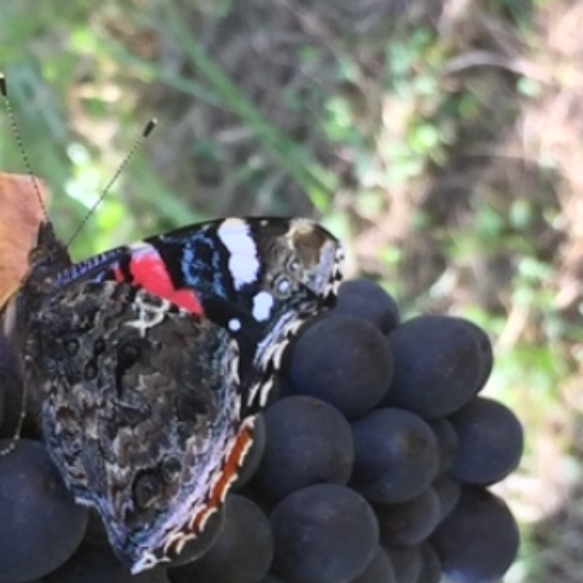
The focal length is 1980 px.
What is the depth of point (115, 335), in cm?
20.1
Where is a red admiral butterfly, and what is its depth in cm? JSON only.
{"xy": [163, 363], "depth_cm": 19.9}
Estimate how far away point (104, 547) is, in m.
0.188
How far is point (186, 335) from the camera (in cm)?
20.0
